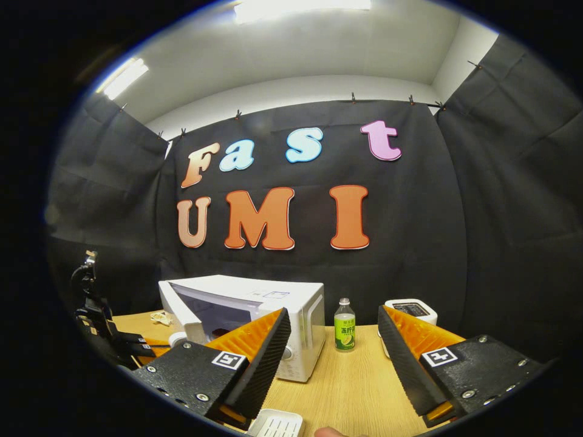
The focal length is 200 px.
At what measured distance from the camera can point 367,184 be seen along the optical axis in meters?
0.760

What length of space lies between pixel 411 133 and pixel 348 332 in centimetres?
102.0

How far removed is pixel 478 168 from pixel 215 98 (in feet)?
7.714

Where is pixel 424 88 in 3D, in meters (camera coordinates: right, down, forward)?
(1.183, -1.500, 1.122)

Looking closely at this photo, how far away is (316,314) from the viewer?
41.3 cm

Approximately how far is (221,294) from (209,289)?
0.216ft

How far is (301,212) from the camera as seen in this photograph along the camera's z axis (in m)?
0.818

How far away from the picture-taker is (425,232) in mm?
643

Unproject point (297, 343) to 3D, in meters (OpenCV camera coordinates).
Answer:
(-0.002, 0.255, 0.284)

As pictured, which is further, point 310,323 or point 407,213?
point 407,213

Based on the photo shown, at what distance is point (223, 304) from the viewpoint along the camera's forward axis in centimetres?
37.6

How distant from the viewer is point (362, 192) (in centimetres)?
75.8

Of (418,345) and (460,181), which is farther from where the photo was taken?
(460,181)

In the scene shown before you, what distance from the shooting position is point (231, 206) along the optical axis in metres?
0.924

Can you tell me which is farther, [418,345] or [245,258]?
[245,258]

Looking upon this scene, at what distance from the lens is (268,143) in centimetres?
94.8

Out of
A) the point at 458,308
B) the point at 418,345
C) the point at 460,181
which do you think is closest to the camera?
the point at 418,345

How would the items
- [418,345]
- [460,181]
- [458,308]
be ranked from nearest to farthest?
[418,345] < [458,308] < [460,181]

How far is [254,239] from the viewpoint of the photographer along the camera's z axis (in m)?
0.858

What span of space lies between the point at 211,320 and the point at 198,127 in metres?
1.709

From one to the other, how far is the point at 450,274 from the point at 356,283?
409 millimetres

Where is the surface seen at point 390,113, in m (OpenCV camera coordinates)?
(0.500, -0.670, 0.811)

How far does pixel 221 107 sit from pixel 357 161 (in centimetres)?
153.6
